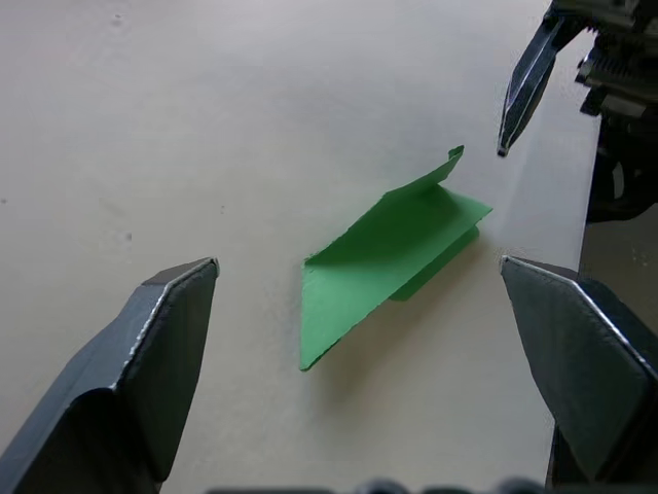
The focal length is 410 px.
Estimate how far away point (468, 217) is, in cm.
23.6
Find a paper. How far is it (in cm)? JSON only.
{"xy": [422, 223], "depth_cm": 22.6}
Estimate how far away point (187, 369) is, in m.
0.08
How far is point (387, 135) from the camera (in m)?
0.27
